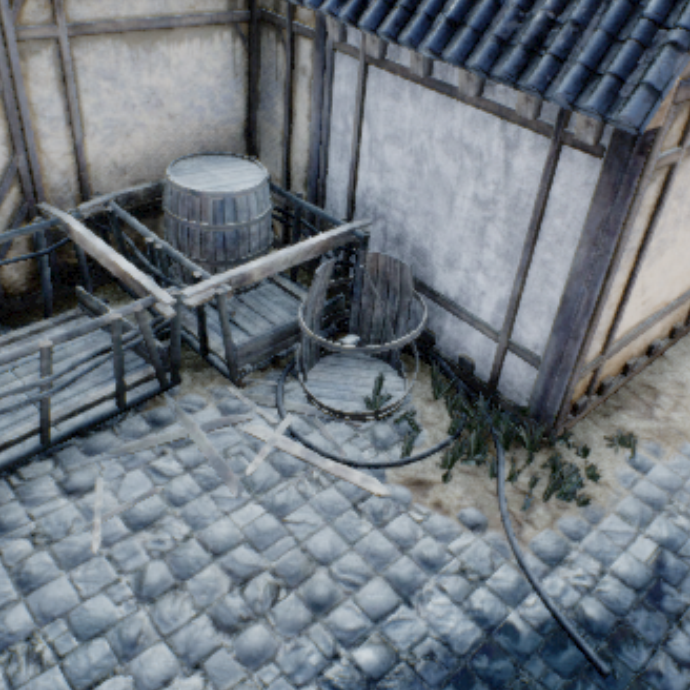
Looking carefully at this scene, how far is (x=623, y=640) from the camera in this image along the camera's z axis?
14.1ft

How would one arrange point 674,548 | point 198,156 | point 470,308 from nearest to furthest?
point 674,548, point 470,308, point 198,156

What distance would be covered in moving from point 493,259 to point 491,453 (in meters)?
1.56

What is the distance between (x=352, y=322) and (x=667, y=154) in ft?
9.84

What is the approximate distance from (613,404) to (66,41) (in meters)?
5.57

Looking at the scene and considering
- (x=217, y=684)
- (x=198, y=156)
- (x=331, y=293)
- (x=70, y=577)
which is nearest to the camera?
(x=217, y=684)

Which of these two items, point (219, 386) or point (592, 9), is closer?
point (592, 9)

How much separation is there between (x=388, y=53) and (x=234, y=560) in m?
4.01

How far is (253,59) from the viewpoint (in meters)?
6.56

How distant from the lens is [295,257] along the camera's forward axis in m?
5.61

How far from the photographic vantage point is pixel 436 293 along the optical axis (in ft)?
19.5

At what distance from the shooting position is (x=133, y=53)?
5.81 m

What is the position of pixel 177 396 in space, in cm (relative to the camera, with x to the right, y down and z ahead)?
(-136, 40, 572)

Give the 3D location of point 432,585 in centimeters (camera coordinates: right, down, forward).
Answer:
(59, 156, 451)

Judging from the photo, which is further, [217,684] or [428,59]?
[428,59]

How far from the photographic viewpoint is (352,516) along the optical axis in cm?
489

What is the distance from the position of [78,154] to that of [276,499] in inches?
137

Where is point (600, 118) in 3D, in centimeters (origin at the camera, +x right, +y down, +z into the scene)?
(130, -115, 325)

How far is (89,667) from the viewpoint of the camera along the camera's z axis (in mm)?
4002

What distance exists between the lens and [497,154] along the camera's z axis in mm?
4899

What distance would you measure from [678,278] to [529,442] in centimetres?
211

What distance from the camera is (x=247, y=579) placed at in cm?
447
